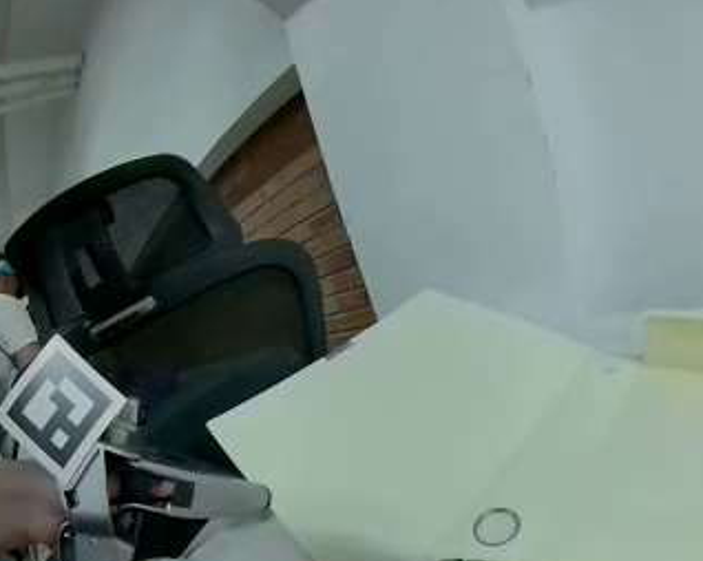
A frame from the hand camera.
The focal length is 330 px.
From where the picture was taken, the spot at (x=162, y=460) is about 19.9 cm away.
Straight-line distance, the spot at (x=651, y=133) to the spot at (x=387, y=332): 55.4 cm.
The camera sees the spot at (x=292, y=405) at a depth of 31.9 cm.
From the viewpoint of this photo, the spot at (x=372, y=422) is 27.6 cm away.
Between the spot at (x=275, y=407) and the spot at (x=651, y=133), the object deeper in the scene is the spot at (x=651, y=133).
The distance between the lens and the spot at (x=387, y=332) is 38.1 cm.
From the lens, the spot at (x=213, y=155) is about 108.5 cm away.
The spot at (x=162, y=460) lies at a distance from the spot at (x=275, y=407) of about 13.3 cm.
